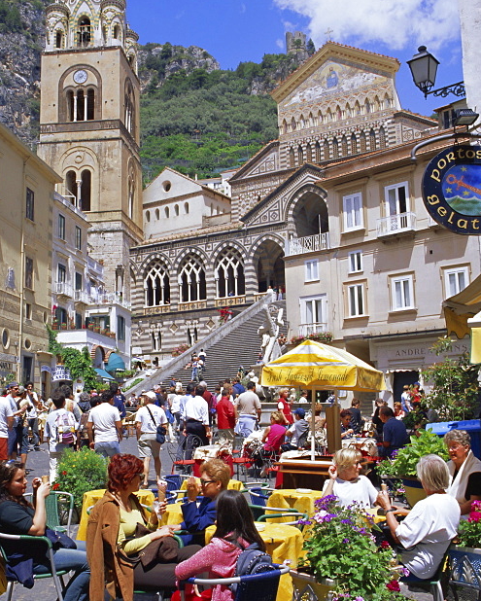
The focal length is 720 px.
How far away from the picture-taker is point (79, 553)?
519 centimetres

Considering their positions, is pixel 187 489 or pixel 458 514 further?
pixel 187 489

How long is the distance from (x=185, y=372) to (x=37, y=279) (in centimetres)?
737

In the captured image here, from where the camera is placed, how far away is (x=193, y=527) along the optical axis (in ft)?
17.5

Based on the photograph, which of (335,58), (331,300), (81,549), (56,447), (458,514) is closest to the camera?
(458,514)

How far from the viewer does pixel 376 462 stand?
30.7 feet

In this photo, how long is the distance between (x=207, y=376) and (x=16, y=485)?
996 inches

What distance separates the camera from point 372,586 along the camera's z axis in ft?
12.7

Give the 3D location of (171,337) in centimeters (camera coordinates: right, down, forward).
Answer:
(-480, 260, 5014)

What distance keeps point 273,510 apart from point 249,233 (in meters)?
41.6

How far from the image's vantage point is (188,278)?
50605 mm

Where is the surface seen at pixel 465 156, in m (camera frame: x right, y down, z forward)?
(2.36, -1.51, 7.68)

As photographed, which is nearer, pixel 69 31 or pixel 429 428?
pixel 429 428

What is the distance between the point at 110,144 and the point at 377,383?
45.8 m

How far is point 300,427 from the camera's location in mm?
13992

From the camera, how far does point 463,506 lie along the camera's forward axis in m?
5.14

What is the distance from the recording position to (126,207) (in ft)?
177

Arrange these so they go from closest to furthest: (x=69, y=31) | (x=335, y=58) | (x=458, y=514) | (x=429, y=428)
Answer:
1. (x=458, y=514)
2. (x=429, y=428)
3. (x=335, y=58)
4. (x=69, y=31)

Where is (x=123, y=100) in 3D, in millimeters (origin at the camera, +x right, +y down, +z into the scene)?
(-9015, -15412, 56060)

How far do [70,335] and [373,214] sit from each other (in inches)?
568

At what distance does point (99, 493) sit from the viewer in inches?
275

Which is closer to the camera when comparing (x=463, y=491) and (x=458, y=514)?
(x=458, y=514)

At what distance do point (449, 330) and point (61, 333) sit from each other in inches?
1016
